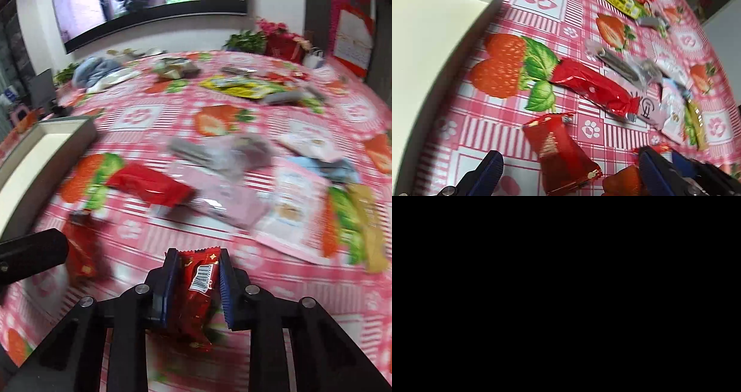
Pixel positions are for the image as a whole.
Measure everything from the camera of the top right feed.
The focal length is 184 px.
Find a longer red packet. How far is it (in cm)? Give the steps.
Location: (590, 86)
Edges: (555, 67), (638, 110)
Span in pixels = √((638 - 555)² + (110 - 67)²) = 93 px
Real span ≈ 9.4 cm
Depth = focal length · real span / span in pixels = 184 · 9.4 / 93 = 18.6 cm
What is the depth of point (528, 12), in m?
0.203
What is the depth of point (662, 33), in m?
0.370
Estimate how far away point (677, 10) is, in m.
0.461
